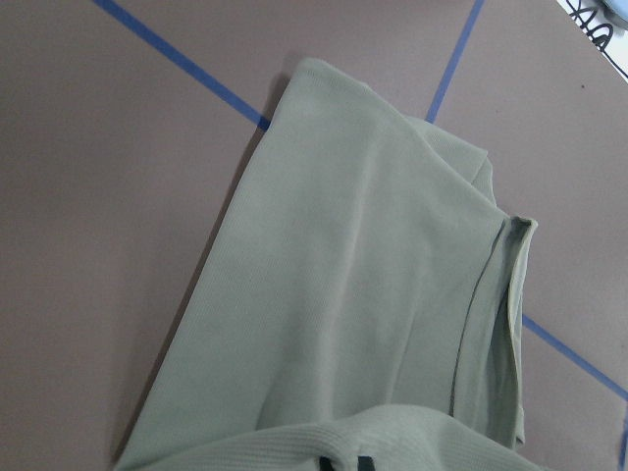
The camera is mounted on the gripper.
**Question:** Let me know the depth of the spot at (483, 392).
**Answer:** 0.427m

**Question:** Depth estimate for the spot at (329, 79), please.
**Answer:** 0.392m

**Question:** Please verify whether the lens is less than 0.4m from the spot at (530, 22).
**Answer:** no

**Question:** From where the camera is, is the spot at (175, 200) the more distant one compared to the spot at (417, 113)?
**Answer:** no

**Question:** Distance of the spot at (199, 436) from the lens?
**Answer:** 0.303m

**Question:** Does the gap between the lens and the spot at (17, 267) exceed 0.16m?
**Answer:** yes

